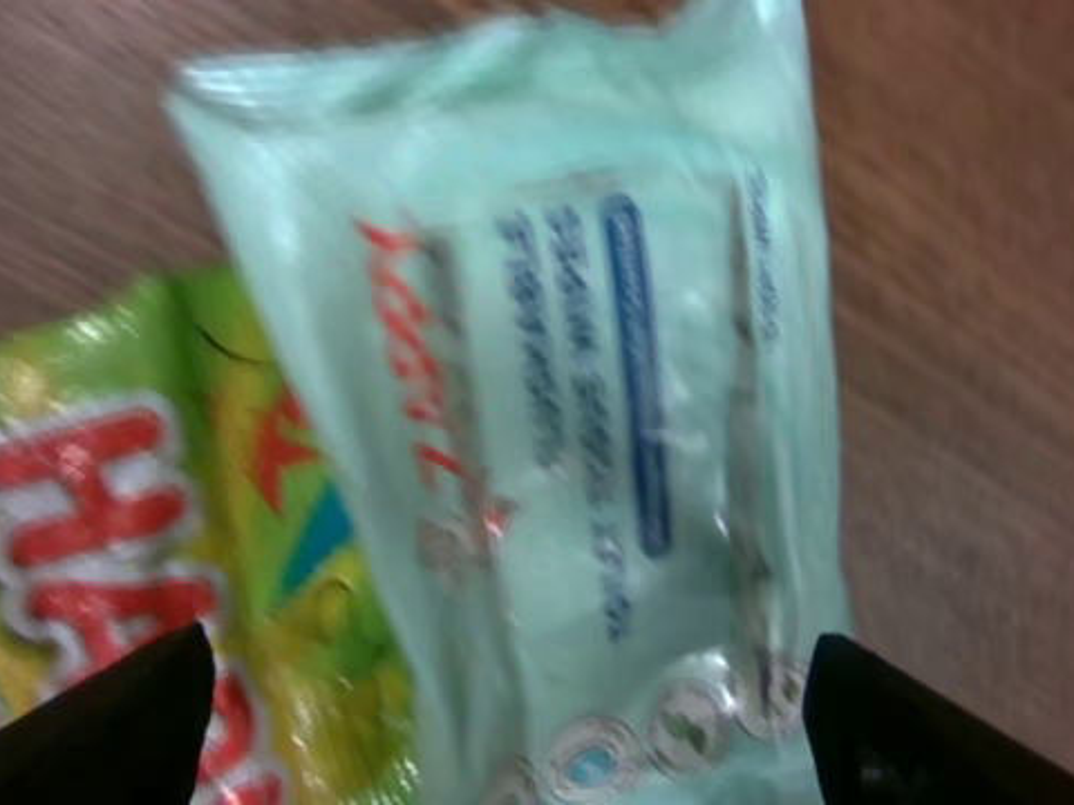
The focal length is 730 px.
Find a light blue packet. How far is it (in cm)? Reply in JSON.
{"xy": [517, 200], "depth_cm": 8.9}
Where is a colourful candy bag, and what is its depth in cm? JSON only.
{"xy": [70, 495], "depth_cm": 9.4}
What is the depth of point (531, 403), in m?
0.093
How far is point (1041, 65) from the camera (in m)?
0.113
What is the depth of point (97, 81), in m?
0.104
